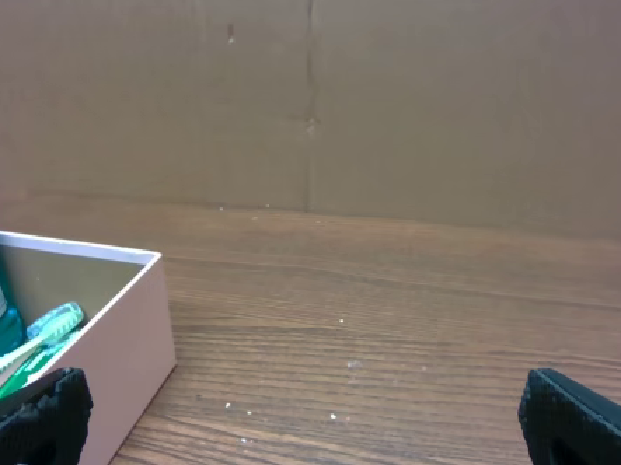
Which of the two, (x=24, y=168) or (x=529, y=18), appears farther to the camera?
(x=24, y=168)

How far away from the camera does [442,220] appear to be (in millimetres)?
610

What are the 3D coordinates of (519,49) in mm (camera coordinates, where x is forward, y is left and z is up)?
(506, -232, 203)

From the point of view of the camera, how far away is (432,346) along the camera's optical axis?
1.287ft

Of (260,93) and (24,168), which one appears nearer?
(260,93)

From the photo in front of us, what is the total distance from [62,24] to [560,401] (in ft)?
2.240

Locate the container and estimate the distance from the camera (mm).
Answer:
[128, 334], 285 mm

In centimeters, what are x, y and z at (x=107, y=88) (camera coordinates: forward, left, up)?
(60.4, 27.6, 19.5)

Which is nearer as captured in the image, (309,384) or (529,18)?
(309,384)

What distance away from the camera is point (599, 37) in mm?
489

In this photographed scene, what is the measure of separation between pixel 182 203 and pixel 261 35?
0.860ft

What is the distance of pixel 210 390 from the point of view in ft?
1.123

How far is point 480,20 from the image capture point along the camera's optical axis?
0.499 metres

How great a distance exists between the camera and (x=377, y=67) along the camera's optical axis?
539 millimetres

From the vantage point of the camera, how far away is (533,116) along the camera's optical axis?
535 mm

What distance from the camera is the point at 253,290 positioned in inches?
18.25

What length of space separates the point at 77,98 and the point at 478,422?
619 millimetres

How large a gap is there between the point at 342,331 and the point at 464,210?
28.2 centimetres
